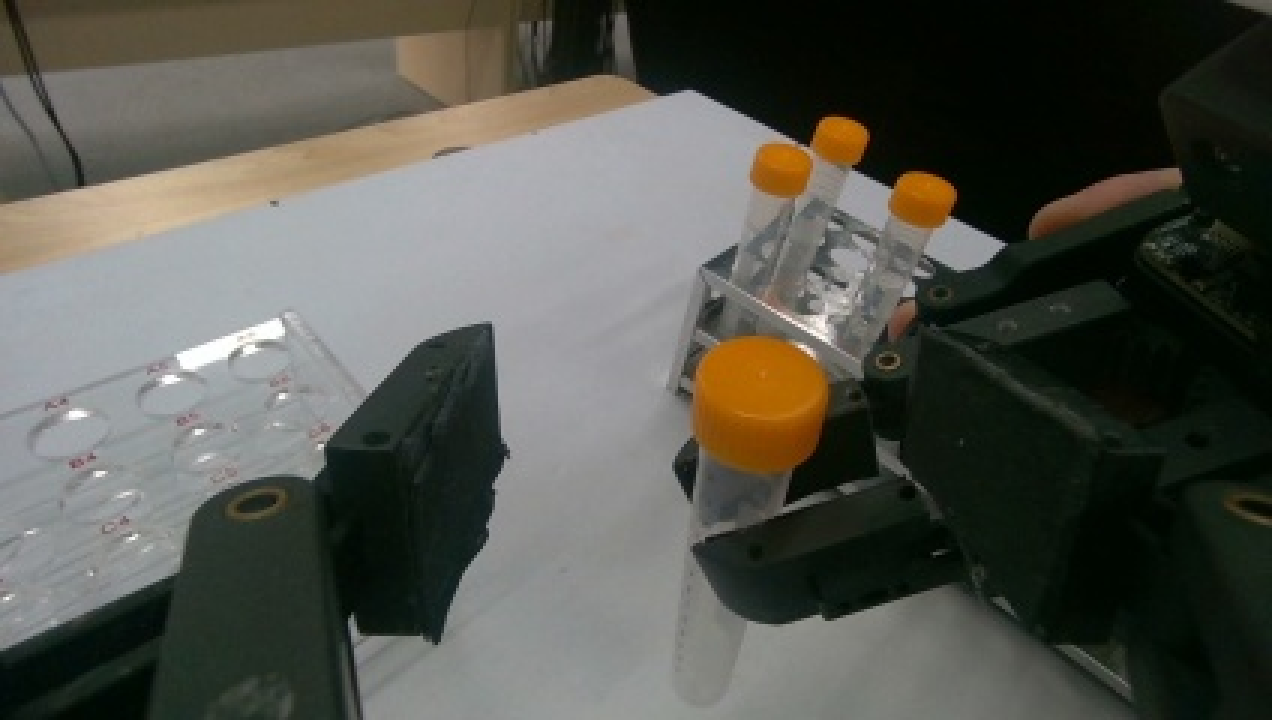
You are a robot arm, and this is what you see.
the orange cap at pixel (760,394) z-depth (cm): 10.2
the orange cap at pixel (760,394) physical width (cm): 2.1
